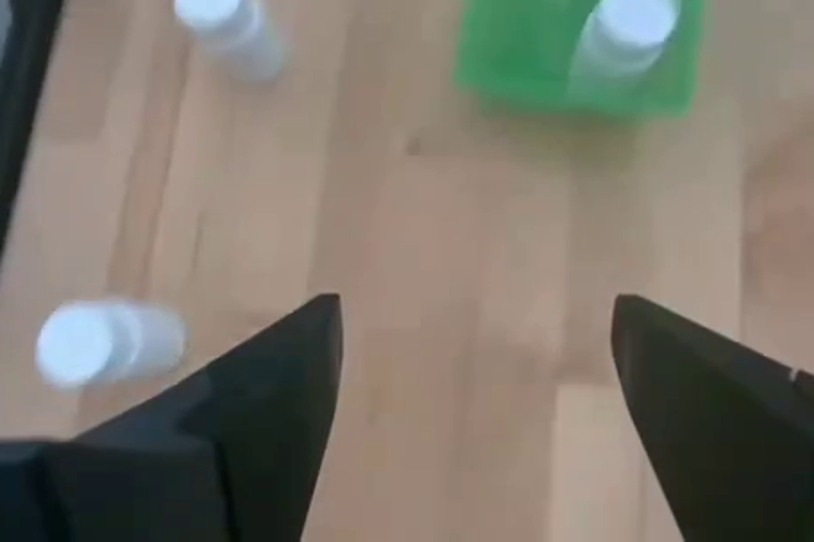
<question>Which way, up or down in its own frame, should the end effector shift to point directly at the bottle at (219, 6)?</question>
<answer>Up</answer>
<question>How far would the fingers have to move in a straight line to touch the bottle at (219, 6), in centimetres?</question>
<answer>Approximately 24.3 cm</answer>
